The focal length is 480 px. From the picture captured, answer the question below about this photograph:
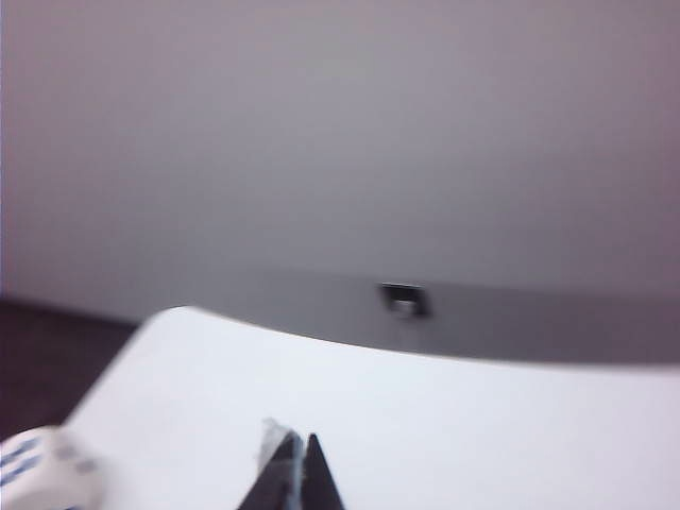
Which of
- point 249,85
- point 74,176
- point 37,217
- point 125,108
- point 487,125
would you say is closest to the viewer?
point 487,125

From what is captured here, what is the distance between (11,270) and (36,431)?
1666 millimetres

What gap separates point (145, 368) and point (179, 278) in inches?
30.42

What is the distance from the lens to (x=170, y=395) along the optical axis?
1.938ft

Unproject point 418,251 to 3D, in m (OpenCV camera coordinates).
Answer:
(0.137, -0.004, 0.917)

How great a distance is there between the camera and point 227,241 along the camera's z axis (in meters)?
1.147

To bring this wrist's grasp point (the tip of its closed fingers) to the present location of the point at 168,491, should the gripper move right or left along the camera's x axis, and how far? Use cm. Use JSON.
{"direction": "left", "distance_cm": 17.2}

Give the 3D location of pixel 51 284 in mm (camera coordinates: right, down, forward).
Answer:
(-1082, 113, 1784)

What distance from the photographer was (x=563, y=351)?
3.102ft

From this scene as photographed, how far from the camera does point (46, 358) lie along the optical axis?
1846mm

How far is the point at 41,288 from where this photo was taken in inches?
73.17

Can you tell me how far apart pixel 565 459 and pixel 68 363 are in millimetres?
1849

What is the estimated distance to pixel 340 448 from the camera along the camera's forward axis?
47.1cm

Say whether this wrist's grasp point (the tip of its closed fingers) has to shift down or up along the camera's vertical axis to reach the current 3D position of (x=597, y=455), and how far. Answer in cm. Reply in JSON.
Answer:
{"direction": "down", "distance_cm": 12.8}

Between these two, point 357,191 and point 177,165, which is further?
point 177,165

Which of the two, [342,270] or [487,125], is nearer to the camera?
[487,125]

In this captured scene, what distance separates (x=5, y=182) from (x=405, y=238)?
1.166 m

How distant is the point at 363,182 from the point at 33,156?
2.894 feet

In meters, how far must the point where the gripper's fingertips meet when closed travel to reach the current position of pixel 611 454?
0.394

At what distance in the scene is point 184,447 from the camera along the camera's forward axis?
0.527m

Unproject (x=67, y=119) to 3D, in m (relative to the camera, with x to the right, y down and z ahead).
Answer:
(-0.595, -0.286, 1.037)

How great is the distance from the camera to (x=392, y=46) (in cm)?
65.9

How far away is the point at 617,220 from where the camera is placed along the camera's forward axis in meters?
0.706

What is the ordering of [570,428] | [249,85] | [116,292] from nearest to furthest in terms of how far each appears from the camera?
[570,428] < [249,85] < [116,292]

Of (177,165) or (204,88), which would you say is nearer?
(204,88)

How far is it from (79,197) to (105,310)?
0.648 meters

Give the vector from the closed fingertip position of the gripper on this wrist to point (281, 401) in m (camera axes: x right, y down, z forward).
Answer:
(-0.063, 0.126, 0.439)
